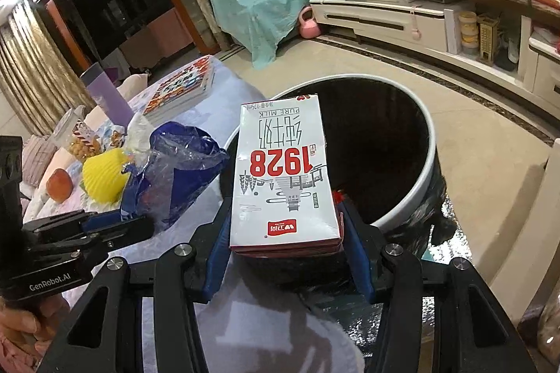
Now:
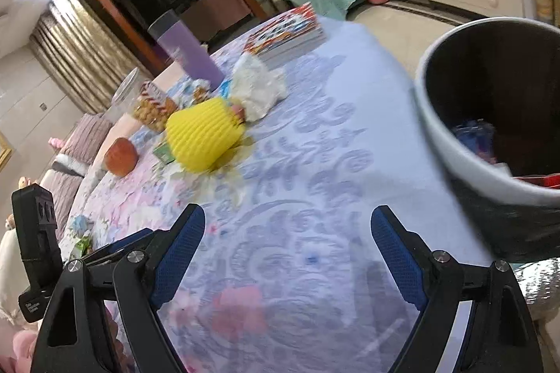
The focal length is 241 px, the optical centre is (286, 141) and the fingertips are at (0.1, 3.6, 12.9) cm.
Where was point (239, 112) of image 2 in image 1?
[130, 160]
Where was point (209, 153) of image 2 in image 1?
[107, 191]
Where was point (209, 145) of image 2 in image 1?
[107, 186]
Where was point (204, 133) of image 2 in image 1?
[104, 177]
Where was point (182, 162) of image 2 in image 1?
[91, 196]
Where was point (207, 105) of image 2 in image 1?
[107, 154]
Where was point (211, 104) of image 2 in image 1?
[110, 154]
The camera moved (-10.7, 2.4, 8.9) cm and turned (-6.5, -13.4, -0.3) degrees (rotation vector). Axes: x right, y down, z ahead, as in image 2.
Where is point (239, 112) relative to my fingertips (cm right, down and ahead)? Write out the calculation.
Match in image 1: (130, 160)
Lens distortion: too large to triangulate
Estimated depth ≈ 28.6 cm
Right of the camera = (x - centre x) · depth / focal length = (239 - 286) · 28.6 / 241 = -5.6 cm
Down from the camera = (y - centre y) · depth / focal length = (112 - 141) · 28.6 / 241 = -3.4 cm
From the fingertips = (right, down, depth) - fingertips = (-5.6, -3.4, 28.6) - (0.1, 3.6, 12.9) = (-5.7, -7.0, 15.7) cm
Between the fingers? no
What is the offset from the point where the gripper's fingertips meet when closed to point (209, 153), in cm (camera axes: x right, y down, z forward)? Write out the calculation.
Match in image 1: (107, 191)
Lens distortion: too large to triangulate
Estimated depth ≈ 24.6 cm
Right of the camera ≈ -8.2 cm
Down from the camera ≈ 1.3 cm
From the fingertips = (right, down, depth) - fingertips = (-8.2, 1.3, 24.6) - (0.1, 3.6, 12.9) = (-8.3, -2.3, 11.7) cm
Between the fingers? no
